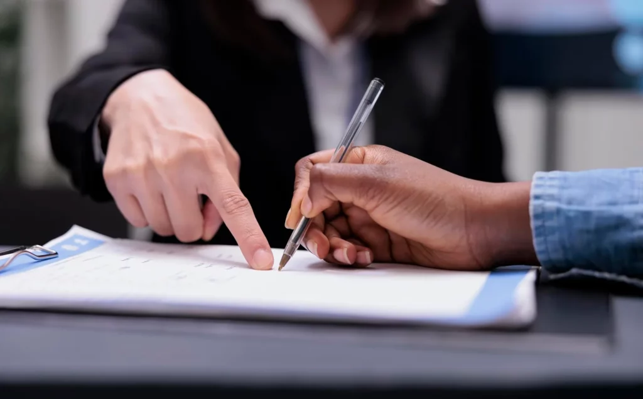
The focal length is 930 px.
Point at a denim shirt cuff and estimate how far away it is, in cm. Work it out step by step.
Pixel: (547, 219)
Edge pixels: (543, 171), (551, 271)
Size in pixels = √((551 - 543)² + (271 - 171)²) = 100 px
Physical size ≈ 7.0 cm
Distance from the camera = focal length · physical size / size in pixels = 930 · 7.0 / 100 = 65.1 cm
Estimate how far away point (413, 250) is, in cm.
71.9
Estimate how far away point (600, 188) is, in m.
0.659
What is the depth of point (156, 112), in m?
0.810
